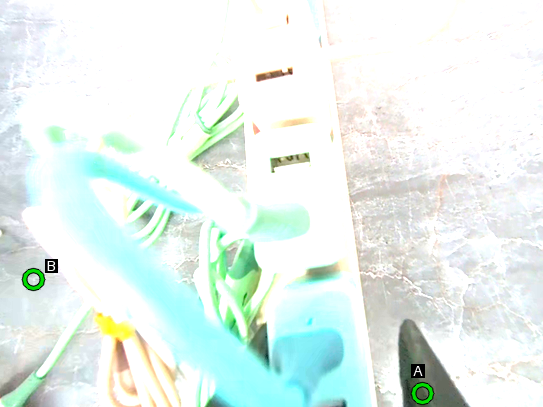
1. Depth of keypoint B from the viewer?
Roughly 20.4 centimetres from the viewpoint.
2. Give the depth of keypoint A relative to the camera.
It's about 6.8 centimetres away.
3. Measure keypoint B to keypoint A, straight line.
21.7 centimetres
